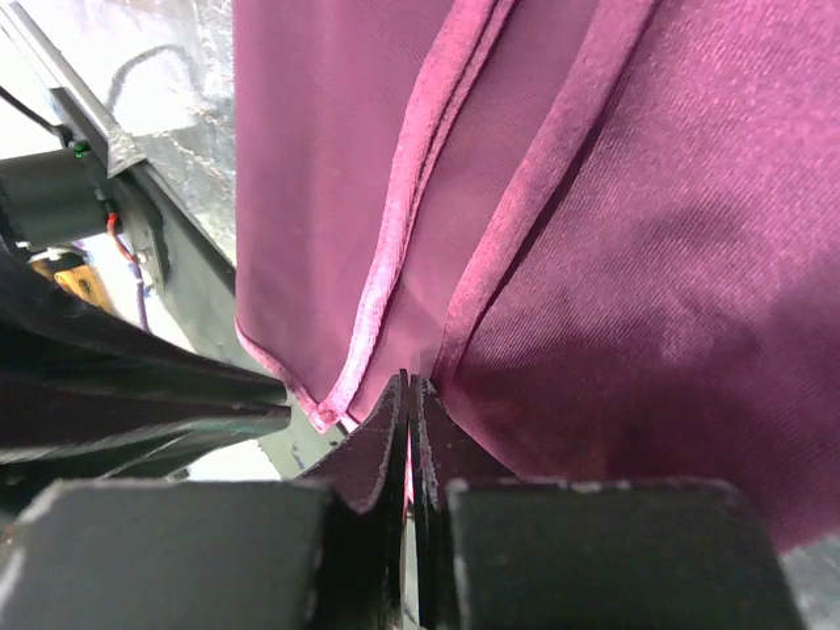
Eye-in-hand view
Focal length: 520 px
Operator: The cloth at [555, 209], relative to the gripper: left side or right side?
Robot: Right
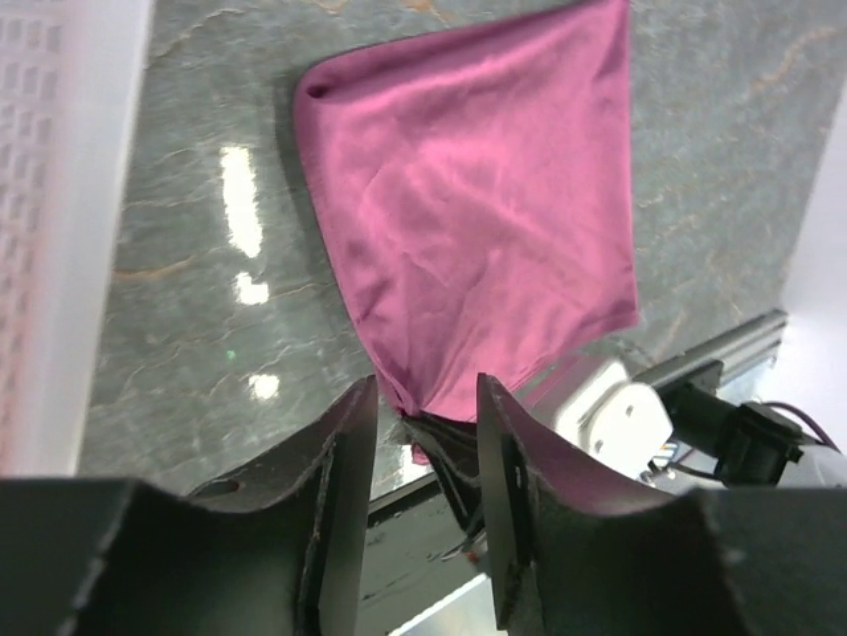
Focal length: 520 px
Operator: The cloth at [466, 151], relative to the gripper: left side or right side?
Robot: Right
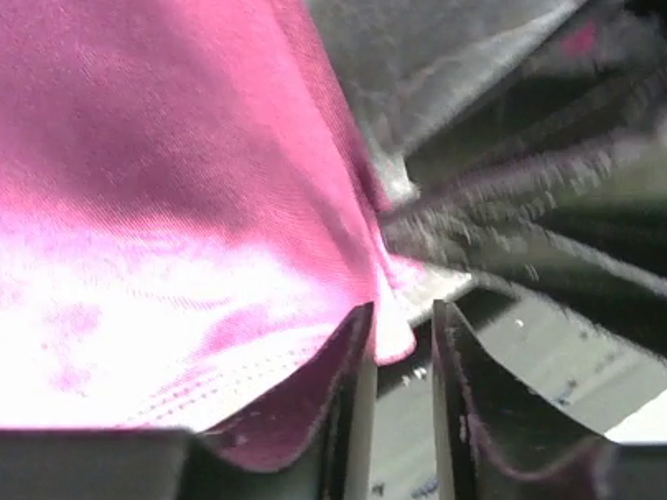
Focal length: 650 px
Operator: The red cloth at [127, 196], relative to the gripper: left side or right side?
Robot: Left
